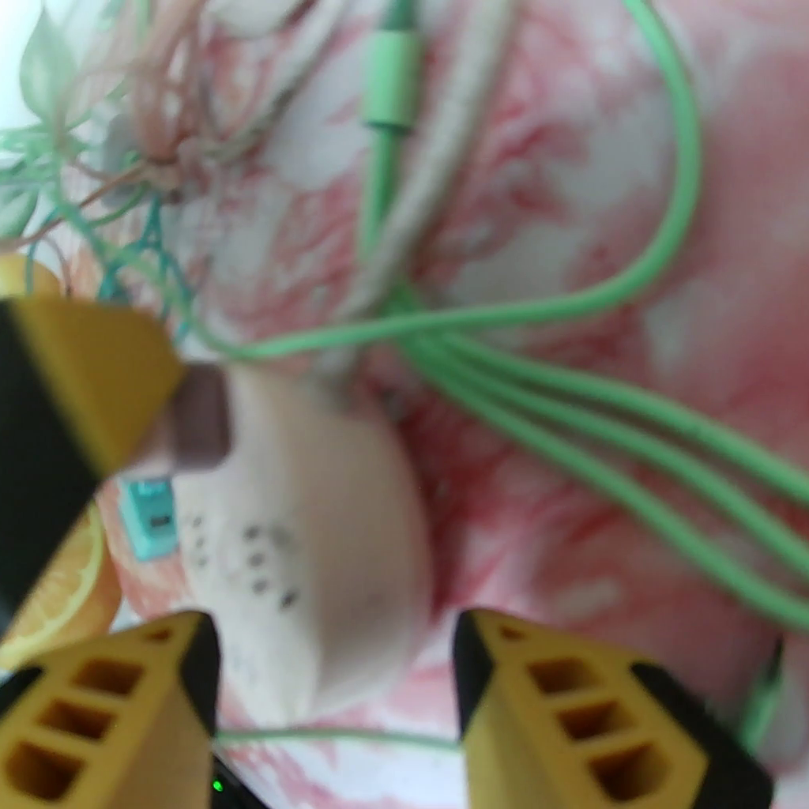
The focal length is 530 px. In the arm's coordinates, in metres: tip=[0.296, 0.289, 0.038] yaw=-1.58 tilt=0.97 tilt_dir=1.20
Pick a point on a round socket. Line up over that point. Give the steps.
Round socket: at (321, 554)
Spot straight below the gripper: (356, 642)
Error right in the picture ≈ -0.006 m
Error up in the picture ≈ 0.018 m
Picture right, in the arm's axes = (cos(yaw), sin(yaw)) = (cos(-1.58), sin(-1.58)) = (-0.009, -1.000)
Picture up, in the arm's axes = (-sin(yaw), cos(yaw)) = (1.000, -0.009)
Move = error right × picture right + error up × picture up = -0.006 × (-0.009, -1.000) + 0.018 × (1.000, -0.009) = (0.018, 0.006) m
New position = tip + move = (0.296, 0.289) + (0.018, 0.006) = (0.314, 0.295) m
Length of the move = √(0.018² + 0.006²) = 0.019 m
Lined up before the move (within 0.02 m)? 0.019 < 0.02, so yes
